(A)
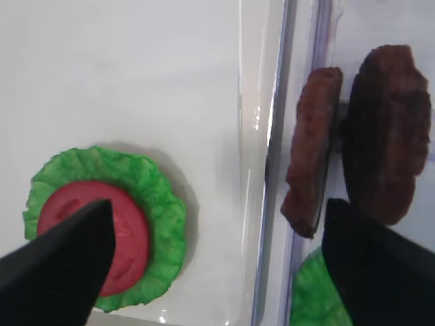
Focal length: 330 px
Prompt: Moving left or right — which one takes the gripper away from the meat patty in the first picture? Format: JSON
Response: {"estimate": "left"}

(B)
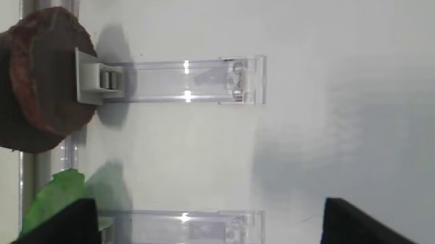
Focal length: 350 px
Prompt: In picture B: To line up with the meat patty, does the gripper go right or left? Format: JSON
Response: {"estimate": "left"}

